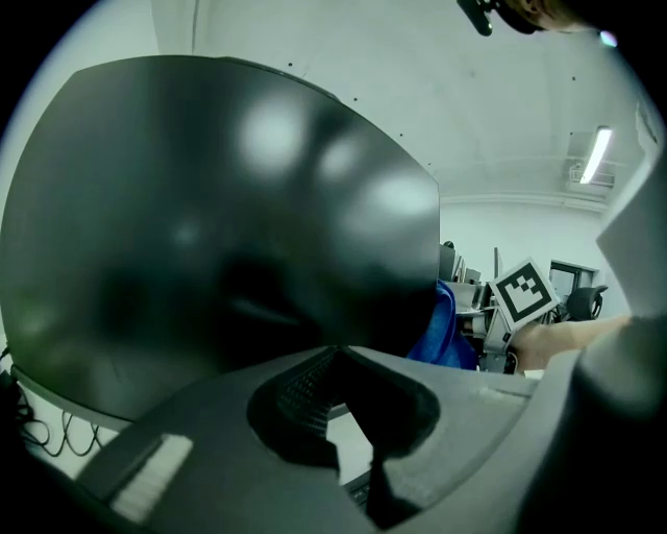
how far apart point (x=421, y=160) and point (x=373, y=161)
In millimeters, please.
~3816 millimeters
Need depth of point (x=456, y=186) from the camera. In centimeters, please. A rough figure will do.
~305 centimeters
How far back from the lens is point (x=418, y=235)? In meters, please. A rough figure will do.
~0.19 meters
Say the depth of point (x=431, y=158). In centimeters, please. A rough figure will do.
~254 centimeters
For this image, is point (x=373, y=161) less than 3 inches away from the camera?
nope
